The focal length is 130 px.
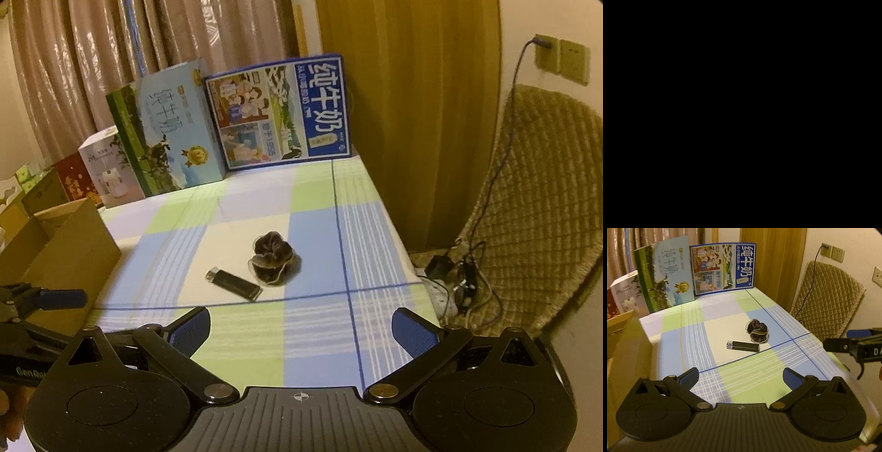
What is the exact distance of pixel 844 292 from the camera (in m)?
0.505

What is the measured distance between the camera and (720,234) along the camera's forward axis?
65.5cm

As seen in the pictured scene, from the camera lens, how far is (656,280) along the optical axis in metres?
0.356

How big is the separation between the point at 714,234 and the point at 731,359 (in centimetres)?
91.4

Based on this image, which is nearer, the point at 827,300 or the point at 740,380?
the point at 740,380

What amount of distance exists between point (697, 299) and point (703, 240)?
0.995 meters

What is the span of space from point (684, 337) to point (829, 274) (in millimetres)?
804

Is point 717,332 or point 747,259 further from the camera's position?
point 747,259

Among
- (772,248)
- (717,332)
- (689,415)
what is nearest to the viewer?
(689,415)

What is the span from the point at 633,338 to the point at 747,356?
10.54 inches

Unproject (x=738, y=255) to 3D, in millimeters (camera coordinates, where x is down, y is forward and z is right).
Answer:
(-342, 465, -11)

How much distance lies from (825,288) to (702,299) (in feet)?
2.282

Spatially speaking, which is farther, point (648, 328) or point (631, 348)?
point (648, 328)

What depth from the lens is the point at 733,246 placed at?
43.0 centimetres

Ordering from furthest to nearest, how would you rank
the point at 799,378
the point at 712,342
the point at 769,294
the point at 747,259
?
the point at 769,294 → the point at 747,259 → the point at 712,342 → the point at 799,378

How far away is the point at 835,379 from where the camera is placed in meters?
0.074

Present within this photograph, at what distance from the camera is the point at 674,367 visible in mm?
269

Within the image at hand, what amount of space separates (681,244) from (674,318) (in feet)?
0.882

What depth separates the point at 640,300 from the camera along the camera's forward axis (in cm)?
36.4

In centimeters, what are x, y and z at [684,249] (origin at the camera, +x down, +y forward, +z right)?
(-30.2, 33.7, -19.8)

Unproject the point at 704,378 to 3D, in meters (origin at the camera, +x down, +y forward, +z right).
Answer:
(0.089, 0.257, -0.078)

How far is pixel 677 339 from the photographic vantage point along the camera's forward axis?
33.3cm

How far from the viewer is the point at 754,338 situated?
33.4cm
